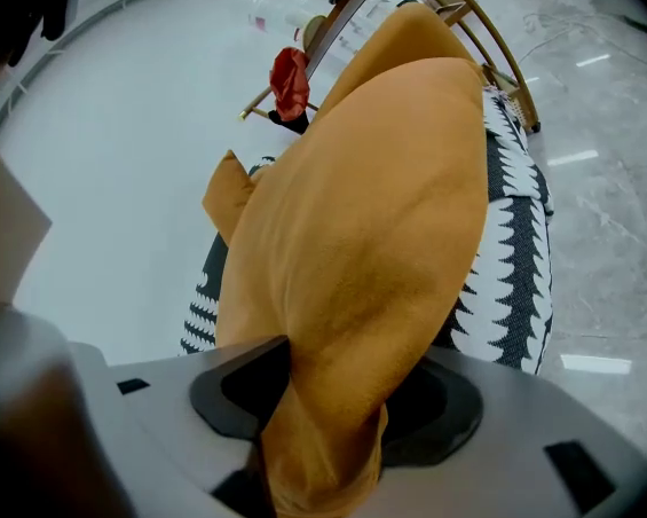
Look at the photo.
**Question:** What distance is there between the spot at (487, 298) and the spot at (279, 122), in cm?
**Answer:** 66.5 cm

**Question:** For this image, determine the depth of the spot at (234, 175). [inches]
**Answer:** 14.0 in

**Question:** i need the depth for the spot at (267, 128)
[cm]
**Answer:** 60.4 cm

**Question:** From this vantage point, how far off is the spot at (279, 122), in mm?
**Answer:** 468 mm

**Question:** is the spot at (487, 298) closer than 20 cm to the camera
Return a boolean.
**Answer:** true

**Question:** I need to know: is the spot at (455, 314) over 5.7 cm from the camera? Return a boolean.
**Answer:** true

